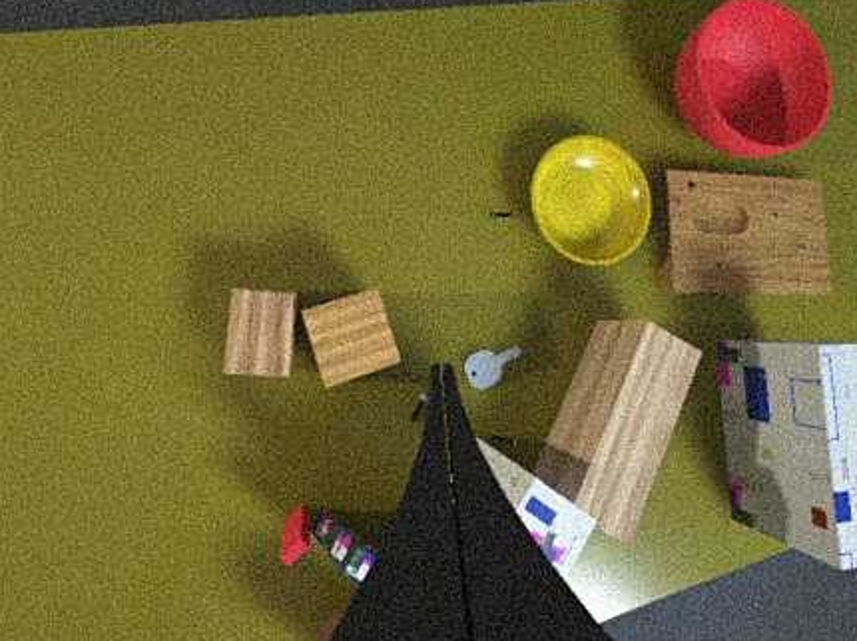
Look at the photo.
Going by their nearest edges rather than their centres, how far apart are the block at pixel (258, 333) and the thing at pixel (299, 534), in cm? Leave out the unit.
9
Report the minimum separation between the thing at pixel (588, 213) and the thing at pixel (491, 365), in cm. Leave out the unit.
8
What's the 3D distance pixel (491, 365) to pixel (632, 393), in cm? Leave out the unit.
10
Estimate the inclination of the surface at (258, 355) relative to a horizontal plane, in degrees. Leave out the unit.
0
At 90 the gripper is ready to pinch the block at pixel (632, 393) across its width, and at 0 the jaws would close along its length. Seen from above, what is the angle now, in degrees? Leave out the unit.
63
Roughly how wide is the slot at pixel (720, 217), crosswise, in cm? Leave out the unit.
3
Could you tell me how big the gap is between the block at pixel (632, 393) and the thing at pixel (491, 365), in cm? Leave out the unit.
5
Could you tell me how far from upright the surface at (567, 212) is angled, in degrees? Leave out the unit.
90
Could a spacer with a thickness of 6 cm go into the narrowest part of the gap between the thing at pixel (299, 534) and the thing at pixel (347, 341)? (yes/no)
yes
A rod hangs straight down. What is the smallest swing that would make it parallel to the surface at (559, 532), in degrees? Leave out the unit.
90
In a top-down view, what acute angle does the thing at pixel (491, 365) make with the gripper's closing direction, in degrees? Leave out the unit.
25
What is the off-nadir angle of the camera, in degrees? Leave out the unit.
14
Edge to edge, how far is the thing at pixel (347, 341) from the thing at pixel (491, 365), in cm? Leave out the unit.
6
